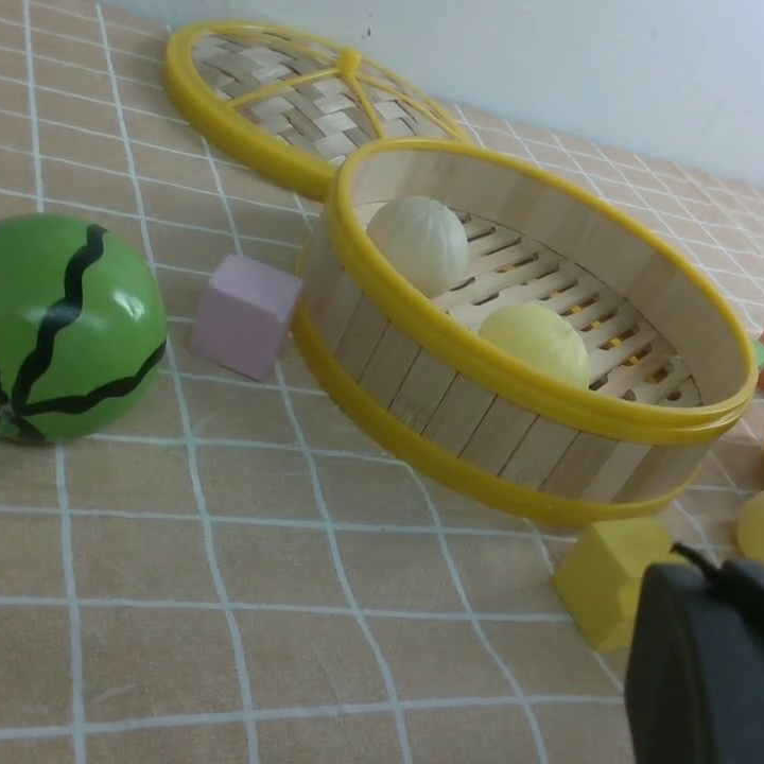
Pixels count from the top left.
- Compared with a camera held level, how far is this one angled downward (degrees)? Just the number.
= 32
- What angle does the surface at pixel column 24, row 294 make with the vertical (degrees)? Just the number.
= 48
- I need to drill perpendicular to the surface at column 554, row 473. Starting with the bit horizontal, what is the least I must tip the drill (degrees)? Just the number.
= 0
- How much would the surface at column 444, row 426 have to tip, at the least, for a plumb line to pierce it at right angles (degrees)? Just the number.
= 87
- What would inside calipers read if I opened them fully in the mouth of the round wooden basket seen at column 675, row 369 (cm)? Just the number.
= 21.4
